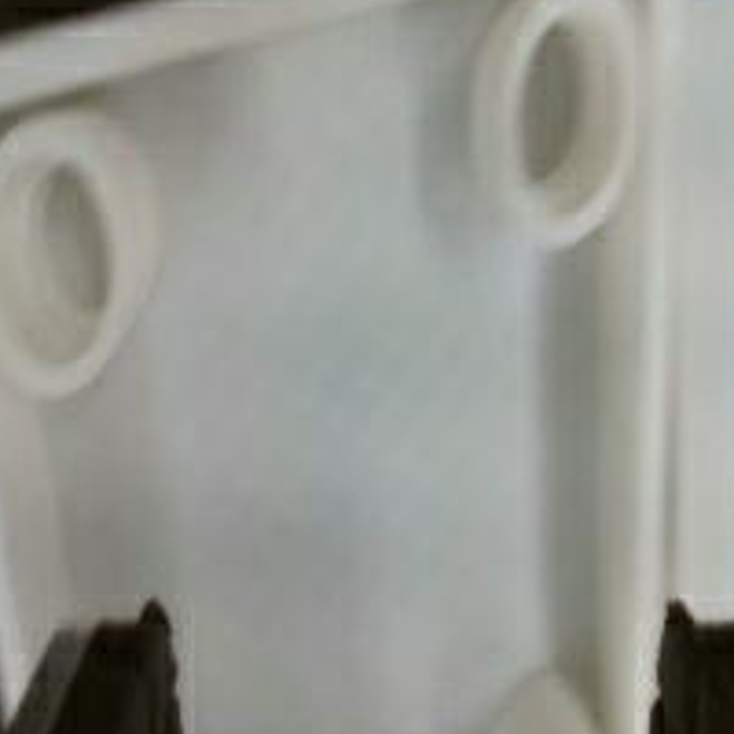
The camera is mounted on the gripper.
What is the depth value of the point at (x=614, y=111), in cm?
It's 15.3 centimetres away.
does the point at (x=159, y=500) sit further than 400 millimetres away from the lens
No
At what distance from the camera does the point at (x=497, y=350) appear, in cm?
Roughly 17.0 centimetres.
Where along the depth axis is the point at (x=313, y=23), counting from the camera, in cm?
That's 15.1 centimetres.
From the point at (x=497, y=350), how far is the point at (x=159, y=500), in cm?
Roughly 10.1 centimetres.
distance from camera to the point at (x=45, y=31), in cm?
Looks like 14.5 centimetres.
